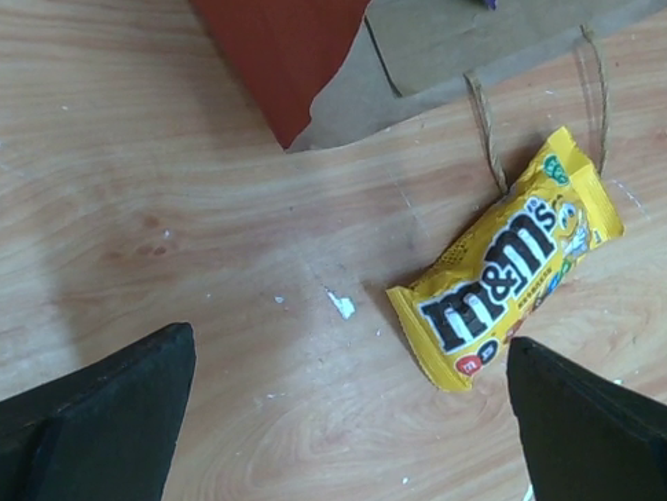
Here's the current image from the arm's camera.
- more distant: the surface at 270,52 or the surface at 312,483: the surface at 312,483
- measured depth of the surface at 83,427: 90 mm
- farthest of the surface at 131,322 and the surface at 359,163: the surface at 359,163
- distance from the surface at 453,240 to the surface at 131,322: 144 mm
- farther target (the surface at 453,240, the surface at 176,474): the surface at 453,240
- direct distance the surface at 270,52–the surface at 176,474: 159 mm
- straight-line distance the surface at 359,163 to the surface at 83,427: 170 mm
